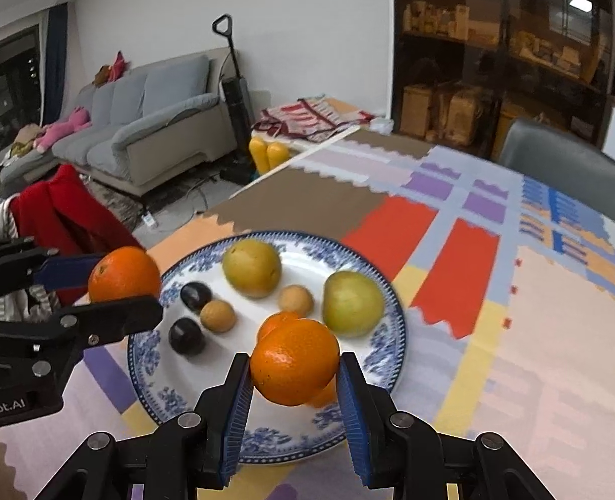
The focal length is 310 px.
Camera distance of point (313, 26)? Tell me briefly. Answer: The estimated depth of point (313, 26) from the camera is 137.9 cm.
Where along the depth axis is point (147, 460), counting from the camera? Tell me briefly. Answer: Point (147, 460) has a depth from the camera of 5.3 cm.
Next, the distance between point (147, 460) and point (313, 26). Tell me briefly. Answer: Straight-line distance, point (147, 460) to point (313, 26): 184.0 cm.
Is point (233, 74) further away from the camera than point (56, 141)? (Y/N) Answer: N.
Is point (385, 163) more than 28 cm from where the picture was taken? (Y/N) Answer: Y.
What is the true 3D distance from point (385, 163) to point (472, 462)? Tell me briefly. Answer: The real-world distance between point (385, 163) and point (472, 462) is approximately 47.2 cm.
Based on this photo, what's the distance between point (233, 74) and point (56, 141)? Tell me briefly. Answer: Measured in 3D, the distance from point (233, 74) to point (56, 141) is 246.4 cm.
